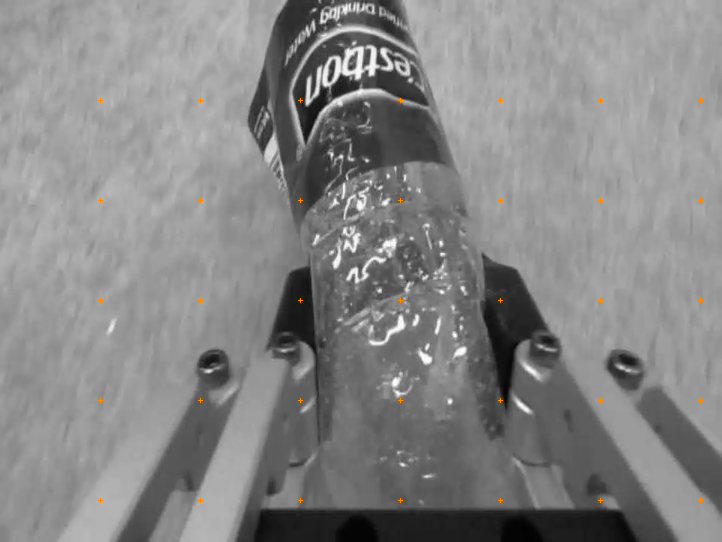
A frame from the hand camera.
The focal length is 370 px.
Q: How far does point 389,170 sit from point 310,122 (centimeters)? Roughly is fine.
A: Approximately 3cm.
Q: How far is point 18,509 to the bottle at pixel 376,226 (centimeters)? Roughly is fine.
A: It comes to 14cm.
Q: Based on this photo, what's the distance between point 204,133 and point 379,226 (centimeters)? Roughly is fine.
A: Best guess: 12cm.
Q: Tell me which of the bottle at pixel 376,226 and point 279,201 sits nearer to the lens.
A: That's the bottle at pixel 376,226.
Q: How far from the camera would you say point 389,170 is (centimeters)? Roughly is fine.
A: 10cm from the camera.
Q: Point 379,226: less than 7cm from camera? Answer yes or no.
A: no
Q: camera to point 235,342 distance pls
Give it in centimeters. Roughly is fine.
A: Estimated at 14cm.
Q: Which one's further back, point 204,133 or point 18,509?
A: Farther: point 204,133
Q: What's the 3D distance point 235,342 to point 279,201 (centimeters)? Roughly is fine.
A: I'd say 5cm.
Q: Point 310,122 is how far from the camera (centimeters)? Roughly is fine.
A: Approximately 11cm.
